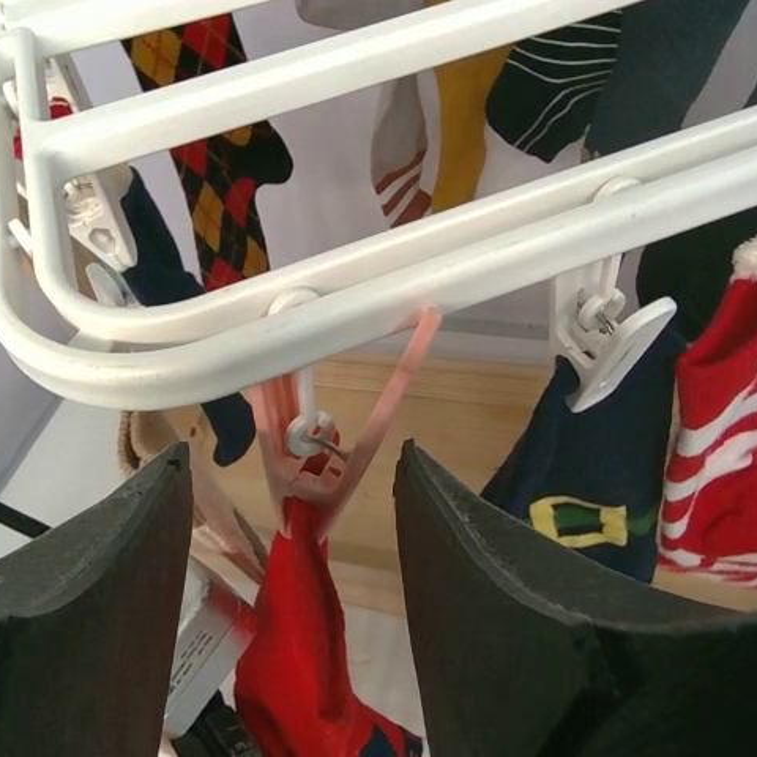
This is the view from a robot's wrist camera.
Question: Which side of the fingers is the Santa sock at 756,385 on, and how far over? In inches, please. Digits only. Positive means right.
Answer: 5.4

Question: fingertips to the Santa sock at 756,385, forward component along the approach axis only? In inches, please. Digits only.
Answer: 1.7

